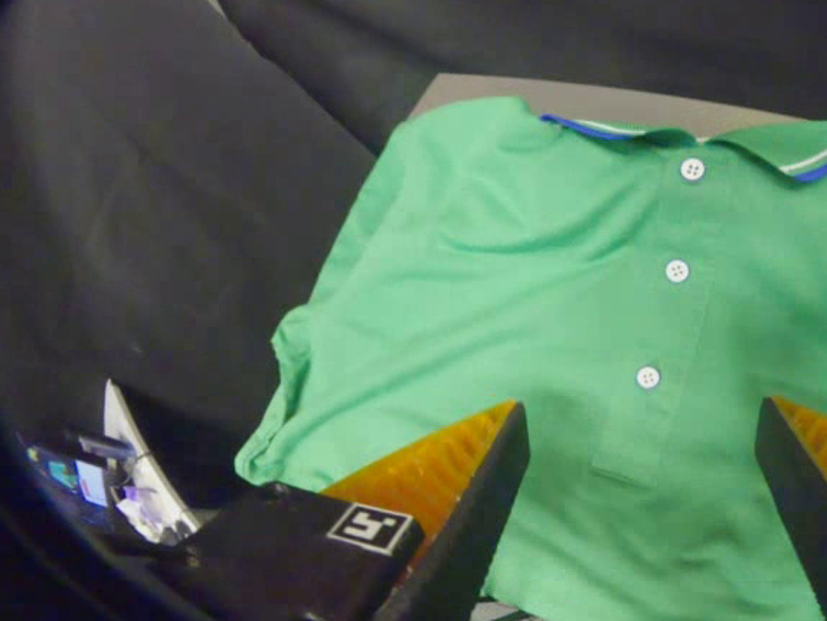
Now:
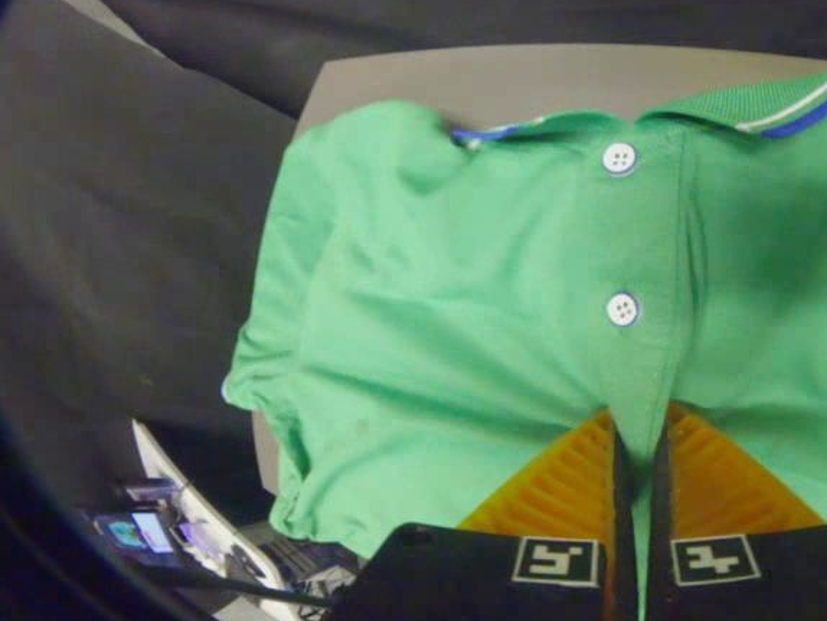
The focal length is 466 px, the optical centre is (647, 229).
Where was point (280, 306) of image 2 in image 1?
[333, 260]
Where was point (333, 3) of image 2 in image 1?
[415, 27]
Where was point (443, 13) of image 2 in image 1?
[516, 60]
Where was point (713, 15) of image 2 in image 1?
[764, 98]
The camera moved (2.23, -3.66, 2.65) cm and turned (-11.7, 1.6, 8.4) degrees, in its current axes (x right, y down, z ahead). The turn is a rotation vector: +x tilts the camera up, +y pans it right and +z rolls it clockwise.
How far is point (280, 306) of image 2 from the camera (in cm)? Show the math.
In image 1: (333, 260)
Lens distortion: too large to triangulate
Depth ≈ 17.7 cm
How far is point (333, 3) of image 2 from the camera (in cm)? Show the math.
In image 1: (415, 27)
Lens distortion: too large to triangulate
Depth ≈ 46.6 cm
